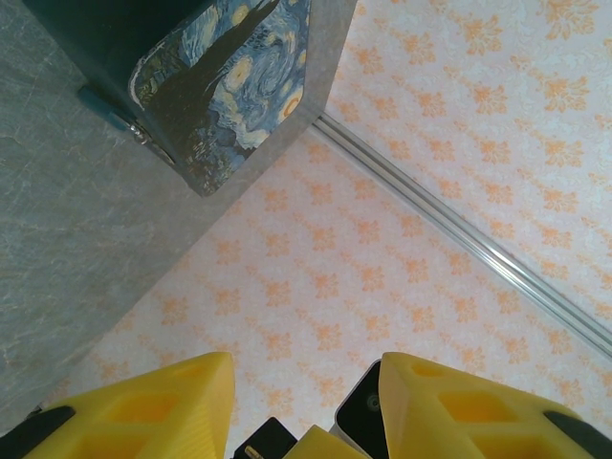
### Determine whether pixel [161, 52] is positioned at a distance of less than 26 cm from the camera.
yes

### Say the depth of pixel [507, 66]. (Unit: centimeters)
47.5 cm

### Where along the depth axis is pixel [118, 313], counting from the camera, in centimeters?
54.6 cm

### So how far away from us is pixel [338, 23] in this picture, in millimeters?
493 mm

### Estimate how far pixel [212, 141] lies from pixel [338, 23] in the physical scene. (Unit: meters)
0.340 m

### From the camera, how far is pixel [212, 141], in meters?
0.251 m

